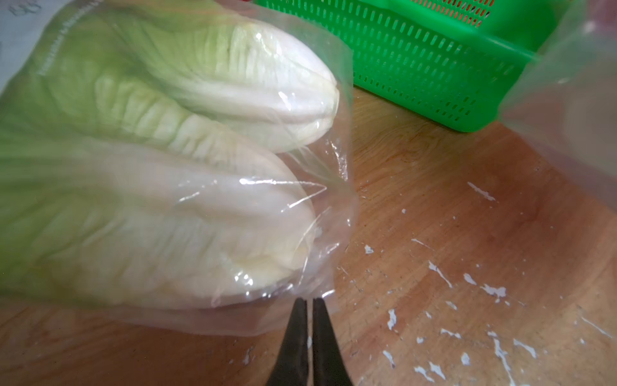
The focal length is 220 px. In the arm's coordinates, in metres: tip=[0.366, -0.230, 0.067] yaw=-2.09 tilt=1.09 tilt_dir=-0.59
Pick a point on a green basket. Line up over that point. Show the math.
Green basket: at (442, 55)
Spot straight below the gripper: (302, 321)
Gap right in the picture: about 0.114 m
Gap up in the picture: about 0.186 m
Picture right, in the arm's axes = (cos(yaw), sin(yaw)) = (cos(-2.09), sin(-2.09)) = (-0.496, -0.868)
Picture up, in the arm's axes = (-sin(yaw), cos(yaw)) = (0.868, -0.496)
Move = gap right * picture right + gap up * picture up = 0.114 * (-0.496, -0.868) + 0.186 * (0.868, -0.496) = (0.105, -0.191) m
New position = tip + move = (0.366, -0.230) + (0.105, -0.191) = (0.471, -0.421) m
Distance to move = sqrt(0.105^2 + (-0.191)^2) = 0.218 m
Lined up to begin with (within 0.02 m)? 0.218 >= 0.02, so no
